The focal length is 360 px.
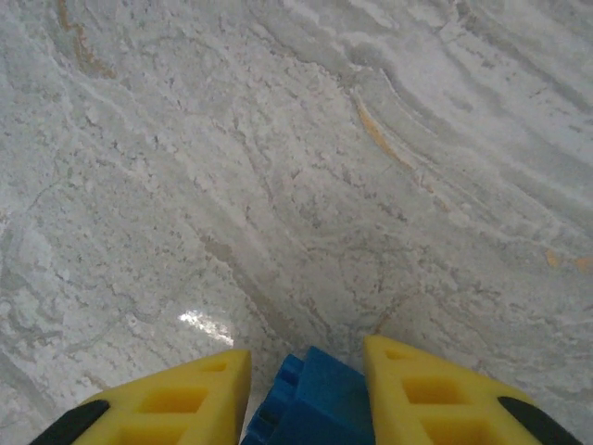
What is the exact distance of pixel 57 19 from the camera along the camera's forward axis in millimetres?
115

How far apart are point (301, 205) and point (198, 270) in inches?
1.46

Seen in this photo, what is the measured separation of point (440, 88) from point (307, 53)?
1.51 inches

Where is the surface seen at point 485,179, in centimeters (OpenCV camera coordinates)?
(5.0, -1.2, 9.7)

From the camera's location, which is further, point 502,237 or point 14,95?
point 14,95

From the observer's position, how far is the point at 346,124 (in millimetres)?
102

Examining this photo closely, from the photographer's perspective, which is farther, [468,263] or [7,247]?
[7,247]

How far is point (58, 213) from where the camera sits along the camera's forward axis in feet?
0.382

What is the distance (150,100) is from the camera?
0.111m

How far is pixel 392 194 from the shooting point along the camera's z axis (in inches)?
3.96

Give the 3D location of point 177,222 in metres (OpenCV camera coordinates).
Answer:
(-0.037, 0.000, 0.110)

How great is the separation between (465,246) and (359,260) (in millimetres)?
29

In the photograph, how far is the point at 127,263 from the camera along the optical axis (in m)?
0.113

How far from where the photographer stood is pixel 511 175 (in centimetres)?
9.6

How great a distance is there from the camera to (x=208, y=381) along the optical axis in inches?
2.79

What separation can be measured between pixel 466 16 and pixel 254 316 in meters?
0.102

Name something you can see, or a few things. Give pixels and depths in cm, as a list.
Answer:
- single brick [313, 400]: 7.7 cm

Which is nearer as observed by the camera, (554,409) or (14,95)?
(554,409)
